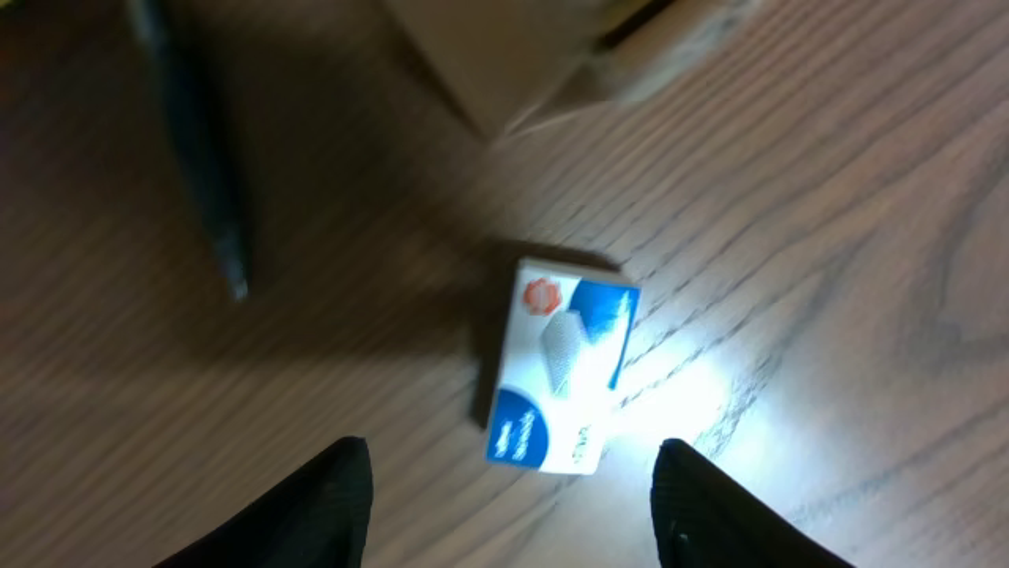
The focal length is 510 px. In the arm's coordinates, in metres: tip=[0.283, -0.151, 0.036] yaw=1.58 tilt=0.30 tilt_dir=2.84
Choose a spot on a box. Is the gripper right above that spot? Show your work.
Box: pixel (573, 300)
Going straight down, the gripper lands at: (492, 399)
Offset right in the image ≈ 0.019 m
Offset up in the image ≈ 0.025 m
Image right, in the arm's axes = (cos(yaw), sin(yaw)) = (cos(1.58), sin(1.58)) = (-0.009, 1.000)
Image up, in the arm's axes = (-sin(yaw), cos(yaw)) = (-1.000, -0.009)
Move = offset right * image right + offset up * image up = 0.019 * (-0.009, 1.000) + 0.025 * (-1.000, -0.009) = (-0.025, 0.019) m
Goal = tip + move = (0.283, -0.151) + (-0.025, 0.019) = (0.258, -0.132) m
Length of the move = sqrt((-0.025)^2 + 0.019^2) = 0.031 m
Lined up (within 0.02 m)? 0.031 >= 0.02, so no
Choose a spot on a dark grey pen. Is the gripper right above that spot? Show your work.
Dark grey pen: pixel (183, 89)
Going straight down, the gripper lands at: (492, 399)
Offset right in the image ≈ -0.069 m
Offset up in the image ≈ 0.073 m
Image right, in the arm's axes = (cos(yaw), sin(yaw)) = (cos(1.58), sin(1.58)) = (-0.009, 1.000)
Image up, in the arm's axes = (-sin(yaw), cos(yaw)) = (-1.000, -0.009)
Move = offset right * image right + offset up * image up = -0.069 * (-0.009, 1.000) + 0.073 * (-1.000, -0.009) = (-0.072, -0.070) m
Goal = tip + move = (0.283, -0.151) + (-0.072, -0.070) = (0.211, -0.221) m
Length of the move = sqrt((-0.072)^2 + (-0.070)^2) = 0.100 m
Lined up (within 0.02 m)? 0.100 >= 0.02, so no
